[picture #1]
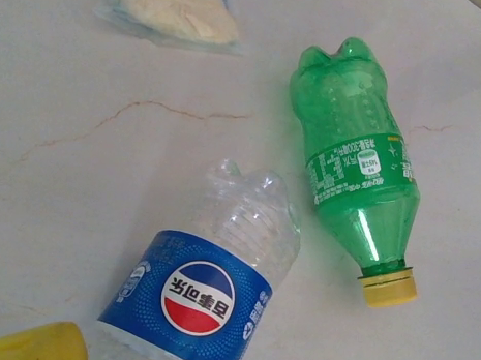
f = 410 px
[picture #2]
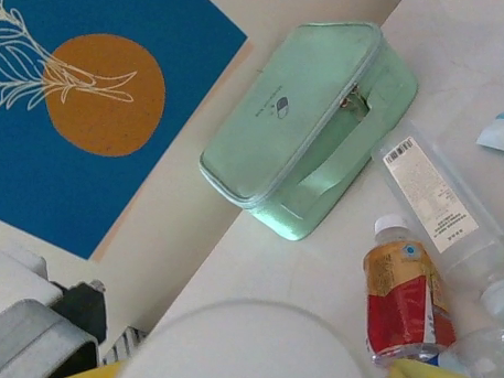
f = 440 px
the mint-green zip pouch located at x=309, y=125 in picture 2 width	24.1 centimetres
